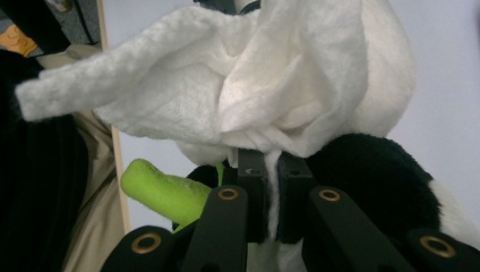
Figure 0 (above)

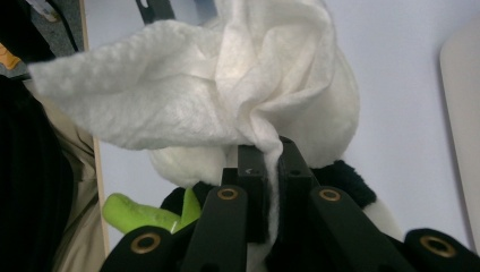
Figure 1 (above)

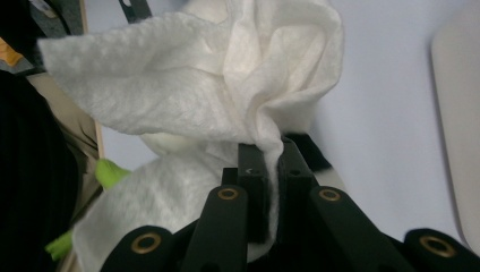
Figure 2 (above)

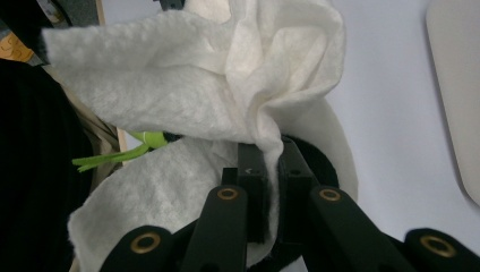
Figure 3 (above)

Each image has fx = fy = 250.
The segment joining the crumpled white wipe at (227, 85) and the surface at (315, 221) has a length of 0.08 meters.
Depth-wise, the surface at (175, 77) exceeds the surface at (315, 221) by 0.05 meters.
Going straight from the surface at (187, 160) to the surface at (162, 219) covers 0.03 meters.
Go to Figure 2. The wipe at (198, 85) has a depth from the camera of 0.12 meters.
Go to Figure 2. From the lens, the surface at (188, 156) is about 0.13 meters away.
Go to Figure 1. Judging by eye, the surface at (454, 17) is 0.28 meters from the camera.
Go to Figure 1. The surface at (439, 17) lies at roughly 0.28 meters from the camera.
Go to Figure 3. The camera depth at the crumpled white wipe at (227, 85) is 0.12 meters.
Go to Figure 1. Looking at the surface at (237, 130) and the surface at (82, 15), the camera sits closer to the surface at (237, 130).
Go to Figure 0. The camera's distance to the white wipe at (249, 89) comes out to 0.09 meters.
